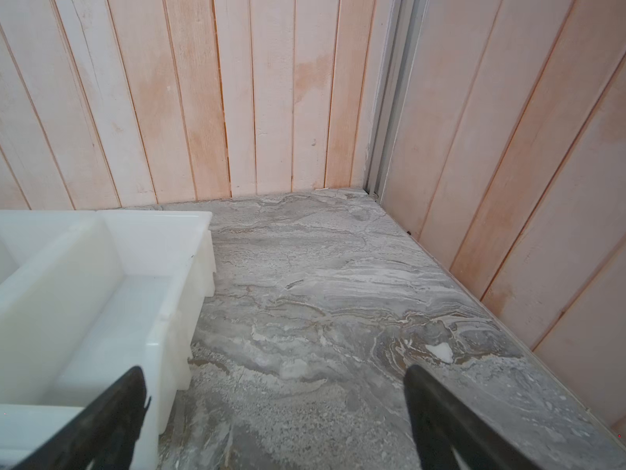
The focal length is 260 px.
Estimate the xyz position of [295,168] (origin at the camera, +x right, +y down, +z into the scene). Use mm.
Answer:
(-38, -120, 502)

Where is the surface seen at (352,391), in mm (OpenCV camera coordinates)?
(28, 115, 213)

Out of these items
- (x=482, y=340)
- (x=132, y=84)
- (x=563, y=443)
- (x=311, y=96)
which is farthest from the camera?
(x=311, y=96)

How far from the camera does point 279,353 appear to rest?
229 millimetres

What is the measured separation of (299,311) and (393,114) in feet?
1.211

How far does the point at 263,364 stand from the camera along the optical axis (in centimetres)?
21.9

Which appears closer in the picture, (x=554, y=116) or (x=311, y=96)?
(x=554, y=116)

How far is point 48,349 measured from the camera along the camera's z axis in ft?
0.559

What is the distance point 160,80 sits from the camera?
36.9 cm

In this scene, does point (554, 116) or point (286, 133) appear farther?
point (286, 133)

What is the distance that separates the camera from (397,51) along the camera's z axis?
43.2 centimetres

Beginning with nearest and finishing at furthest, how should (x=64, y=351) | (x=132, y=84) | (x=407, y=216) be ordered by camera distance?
(x=64, y=351)
(x=132, y=84)
(x=407, y=216)

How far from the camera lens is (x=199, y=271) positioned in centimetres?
22.4

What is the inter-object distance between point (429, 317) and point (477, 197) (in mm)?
175

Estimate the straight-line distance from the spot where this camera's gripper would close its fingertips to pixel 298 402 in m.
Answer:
0.128

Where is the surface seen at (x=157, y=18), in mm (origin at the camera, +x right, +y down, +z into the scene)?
(-218, -285, 334)

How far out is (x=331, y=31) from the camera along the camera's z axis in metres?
0.413

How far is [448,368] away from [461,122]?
0.953 feet

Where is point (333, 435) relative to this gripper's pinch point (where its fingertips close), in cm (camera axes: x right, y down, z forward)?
(2.8, 8.1, 9.4)

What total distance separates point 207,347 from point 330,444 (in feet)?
0.390

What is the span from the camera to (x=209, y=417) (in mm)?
183

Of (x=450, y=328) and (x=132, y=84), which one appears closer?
(x=450, y=328)

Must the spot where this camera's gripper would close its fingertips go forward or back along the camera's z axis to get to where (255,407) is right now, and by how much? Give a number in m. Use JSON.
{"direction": "forward", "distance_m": 0.099}

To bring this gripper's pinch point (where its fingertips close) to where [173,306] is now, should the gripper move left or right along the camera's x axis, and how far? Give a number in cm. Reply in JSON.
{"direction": "left", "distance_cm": 7.5}

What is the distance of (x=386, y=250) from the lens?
361 millimetres

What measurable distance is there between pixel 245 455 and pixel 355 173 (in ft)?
1.540

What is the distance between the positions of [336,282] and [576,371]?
0.232 metres
